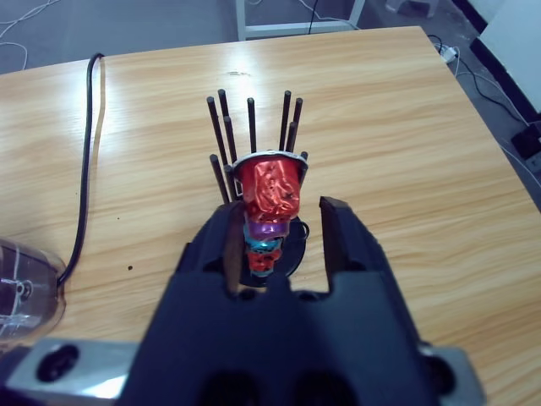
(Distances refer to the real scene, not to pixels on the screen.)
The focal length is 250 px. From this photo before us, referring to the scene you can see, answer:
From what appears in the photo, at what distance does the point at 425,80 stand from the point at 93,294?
0.580 m

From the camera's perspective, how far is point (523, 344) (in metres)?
0.283

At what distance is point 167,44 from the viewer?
58.57 inches

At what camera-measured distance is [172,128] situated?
35.8 cm

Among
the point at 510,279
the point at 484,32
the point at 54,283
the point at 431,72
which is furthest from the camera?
the point at 484,32

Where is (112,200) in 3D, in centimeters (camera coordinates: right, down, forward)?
(-20.6, -1.8, 31.2)

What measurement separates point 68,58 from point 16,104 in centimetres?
150.2

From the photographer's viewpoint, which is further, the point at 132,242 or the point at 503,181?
the point at 503,181

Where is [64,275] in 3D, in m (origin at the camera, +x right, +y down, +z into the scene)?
(-0.233, 0.066, 0.271)

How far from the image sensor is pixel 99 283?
10.87 inches

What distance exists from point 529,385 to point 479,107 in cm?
174.0

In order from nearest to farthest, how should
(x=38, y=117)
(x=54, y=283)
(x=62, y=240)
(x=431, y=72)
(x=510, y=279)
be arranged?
(x=54, y=283)
(x=62, y=240)
(x=510, y=279)
(x=38, y=117)
(x=431, y=72)

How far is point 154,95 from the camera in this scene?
0.378m

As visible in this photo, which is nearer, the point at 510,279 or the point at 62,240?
the point at 62,240

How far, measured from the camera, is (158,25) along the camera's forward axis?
60.77 inches

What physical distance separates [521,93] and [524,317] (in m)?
1.828

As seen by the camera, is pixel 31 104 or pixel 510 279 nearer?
pixel 510 279

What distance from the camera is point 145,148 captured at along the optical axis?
13.51 inches

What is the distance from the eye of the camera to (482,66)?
1628mm

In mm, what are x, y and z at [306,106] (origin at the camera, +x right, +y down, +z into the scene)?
(45, -169, 391)

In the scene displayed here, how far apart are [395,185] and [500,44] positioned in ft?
6.430

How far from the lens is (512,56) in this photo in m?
1.437

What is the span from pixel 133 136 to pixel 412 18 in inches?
88.99
